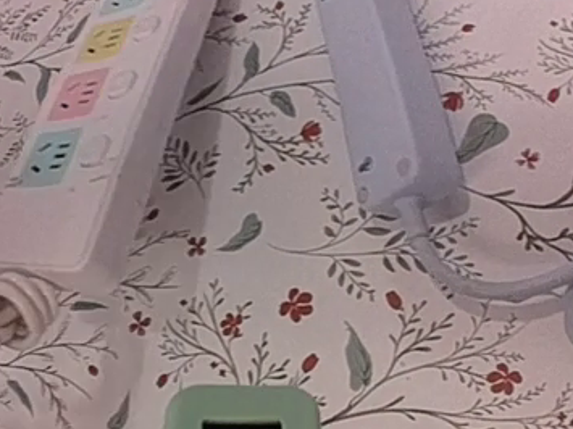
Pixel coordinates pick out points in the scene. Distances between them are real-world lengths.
Pixel x=383, y=52 and pixel x=276, y=252 sit about 11.2 cm from each other.
Looking at pixel x=276, y=252 and pixel x=58, y=228, the one further back is pixel x=276, y=252.
From where the picture was taken, pixel x=271, y=326 is about 26.8 cm away.
The scene depth at pixel x=423, y=302 is 24.4 cm.
The distance from the camera to pixel x=91, y=370 comes out to 29.8 cm.
The distance from pixel x=58, y=228 to pixel x=271, y=326 is 11.4 cm.
